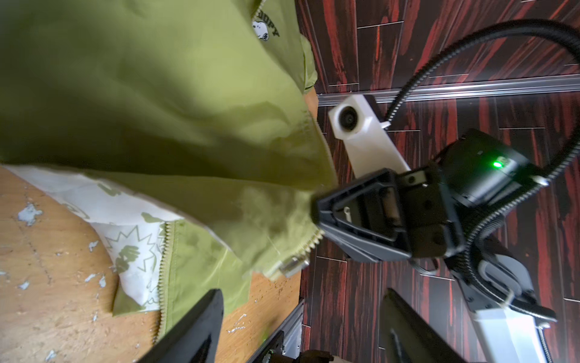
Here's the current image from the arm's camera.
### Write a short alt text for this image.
A robot gripper holds the edge of a green fabric item with a zipper above a worn tabletop.

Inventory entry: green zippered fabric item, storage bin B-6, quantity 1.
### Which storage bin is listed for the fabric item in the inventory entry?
The entry lists storage bin B-6.

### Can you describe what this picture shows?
A black and white robot arm with a small green light pinches green cloth that has a patterned white lining, with a scuffed wooden table and a dark reddish plank floor below.

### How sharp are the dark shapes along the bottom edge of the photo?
Blurry and out of focus

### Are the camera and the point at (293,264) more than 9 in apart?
no

